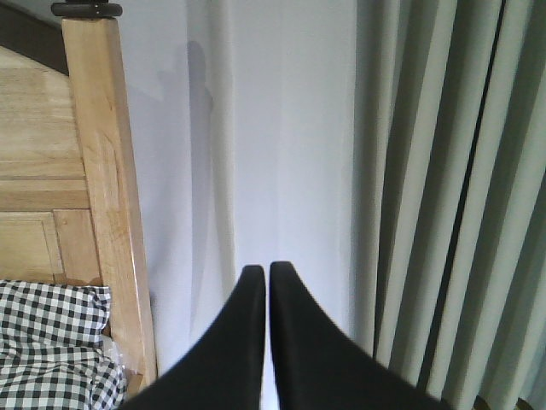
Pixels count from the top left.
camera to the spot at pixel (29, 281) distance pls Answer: about 752mm
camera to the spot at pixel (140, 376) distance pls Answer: about 807mm
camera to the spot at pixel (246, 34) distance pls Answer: about 710mm
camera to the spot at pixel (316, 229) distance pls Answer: about 822mm
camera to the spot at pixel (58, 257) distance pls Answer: about 738mm
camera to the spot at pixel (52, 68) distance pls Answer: about 628mm
